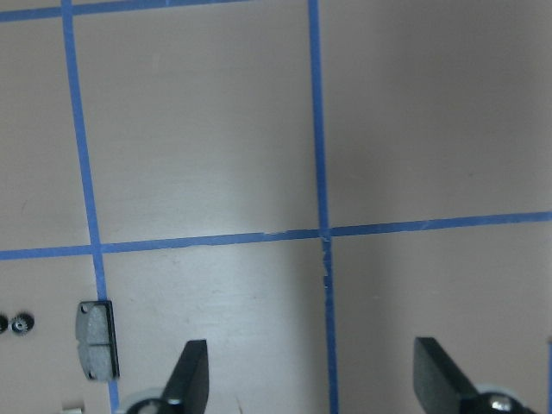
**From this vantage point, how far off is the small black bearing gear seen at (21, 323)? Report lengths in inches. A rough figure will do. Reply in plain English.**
The z-distance from the camera to the small black bearing gear seen at (21, 323) is 17 in.

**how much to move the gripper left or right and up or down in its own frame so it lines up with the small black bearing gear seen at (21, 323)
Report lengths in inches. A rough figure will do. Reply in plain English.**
To center the small black bearing gear seen at (21, 323) on the tool axis, the gripper moves 11 in left and 4 in down.

